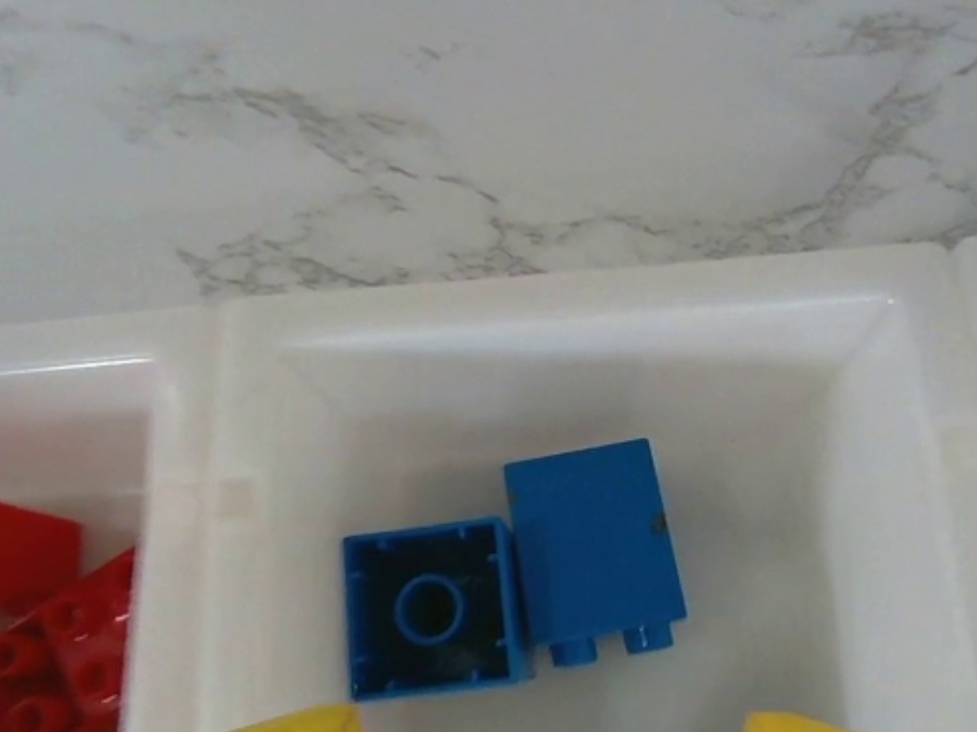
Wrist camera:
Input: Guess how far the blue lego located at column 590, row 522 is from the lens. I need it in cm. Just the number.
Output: 16
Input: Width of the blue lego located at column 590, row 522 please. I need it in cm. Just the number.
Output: 3
